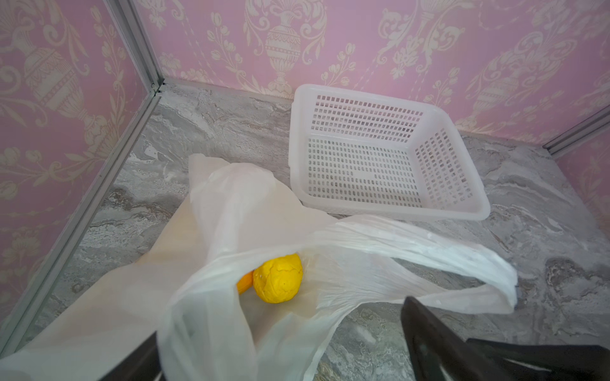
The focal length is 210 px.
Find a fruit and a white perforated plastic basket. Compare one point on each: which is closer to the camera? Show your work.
Fruit: pixel (278, 277), depth ≈ 29.4 cm
White perforated plastic basket: pixel (380, 157), depth ≈ 52.6 cm
Comparison: 29.4 < 52.6
Answer: fruit
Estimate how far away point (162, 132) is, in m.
0.46
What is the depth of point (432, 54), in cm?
48.7
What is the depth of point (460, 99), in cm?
57.7
